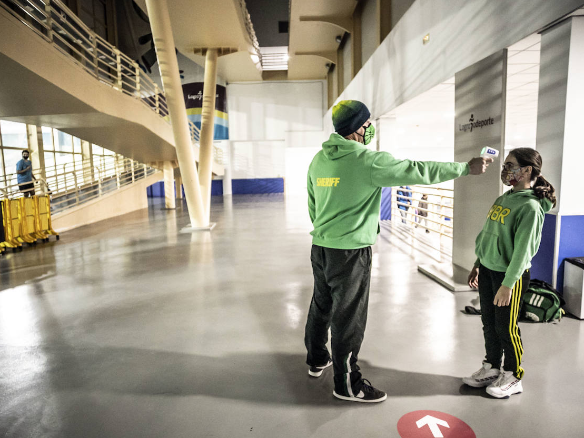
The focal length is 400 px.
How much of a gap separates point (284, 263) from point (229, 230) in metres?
3.99

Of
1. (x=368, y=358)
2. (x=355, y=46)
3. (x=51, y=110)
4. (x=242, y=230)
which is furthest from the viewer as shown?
(x=355, y=46)

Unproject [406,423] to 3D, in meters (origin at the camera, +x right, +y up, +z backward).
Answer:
(0.62, -1.11, -2.14)

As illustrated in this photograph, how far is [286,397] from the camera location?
242 cm

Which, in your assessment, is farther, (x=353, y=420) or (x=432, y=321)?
(x=432, y=321)

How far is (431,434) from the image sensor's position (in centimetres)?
205

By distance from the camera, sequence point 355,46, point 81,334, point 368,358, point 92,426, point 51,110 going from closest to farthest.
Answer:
point 92,426 < point 368,358 < point 81,334 < point 51,110 < point 355,46

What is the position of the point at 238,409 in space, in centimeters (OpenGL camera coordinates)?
(-32, -112, -230)

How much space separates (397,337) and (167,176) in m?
14.3

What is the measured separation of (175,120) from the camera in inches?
340

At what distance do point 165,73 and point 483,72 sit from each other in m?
6.13

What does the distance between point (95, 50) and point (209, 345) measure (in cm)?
717

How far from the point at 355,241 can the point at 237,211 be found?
12329mm

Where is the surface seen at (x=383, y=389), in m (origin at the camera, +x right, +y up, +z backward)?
(0.57, -1.08, -2.49)

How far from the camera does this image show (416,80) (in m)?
6.37

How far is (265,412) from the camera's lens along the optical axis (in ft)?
7.41

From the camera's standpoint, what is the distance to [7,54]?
192 inches

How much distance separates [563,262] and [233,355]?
10.2ft

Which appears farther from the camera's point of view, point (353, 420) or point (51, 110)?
point (51, 110)

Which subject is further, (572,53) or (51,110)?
(51,110)

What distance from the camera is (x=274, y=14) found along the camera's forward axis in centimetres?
2033

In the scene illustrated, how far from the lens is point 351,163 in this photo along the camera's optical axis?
7.14 ft

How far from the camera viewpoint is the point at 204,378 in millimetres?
2676
